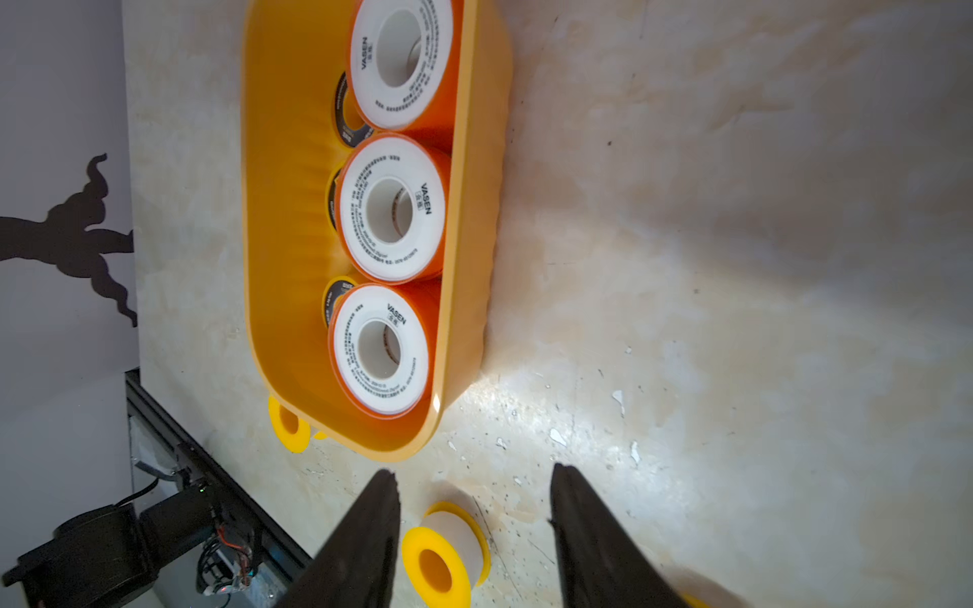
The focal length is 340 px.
The lateral correction needed for the yellow roll @ (445,557) is to the left.
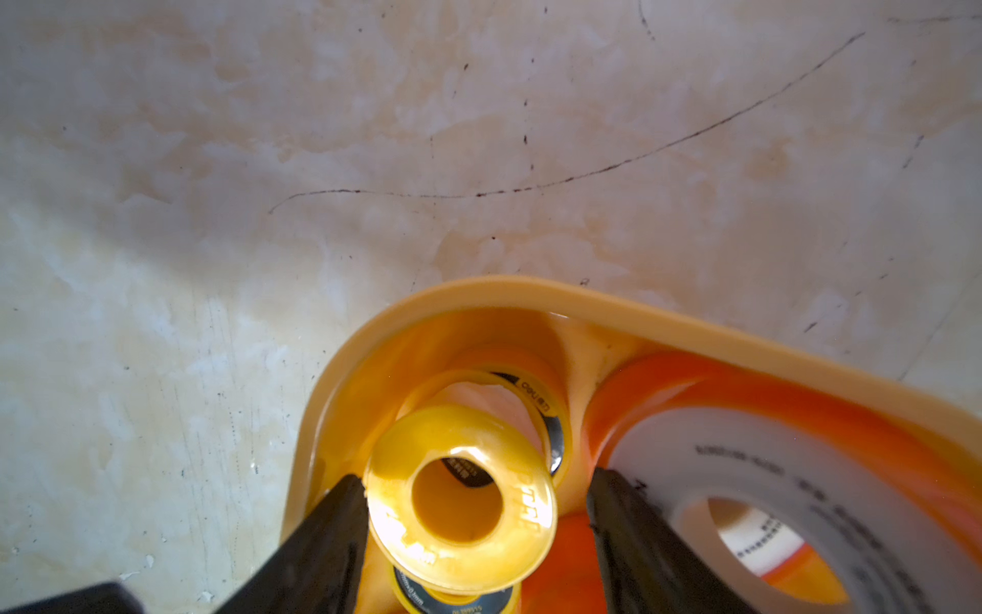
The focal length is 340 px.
The lateral correction needed for the all-yellow roll @ (394,531) is to the left.
